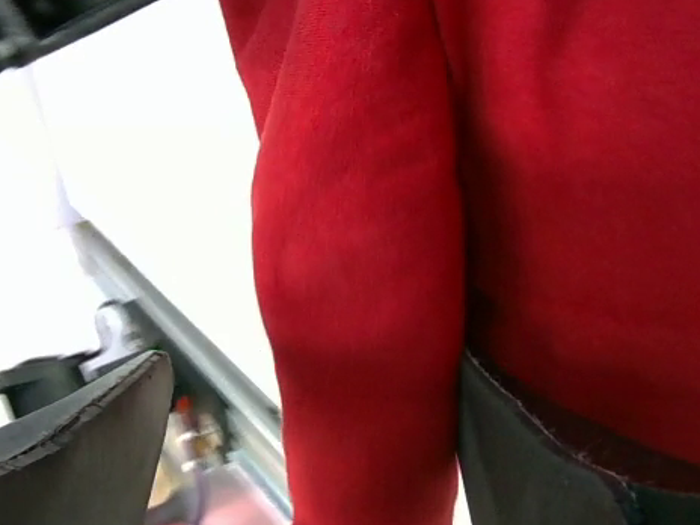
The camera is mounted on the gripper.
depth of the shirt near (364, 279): 13.0 cm
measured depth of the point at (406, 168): 12.8 cm
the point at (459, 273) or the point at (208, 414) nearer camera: The point at (459, 273)
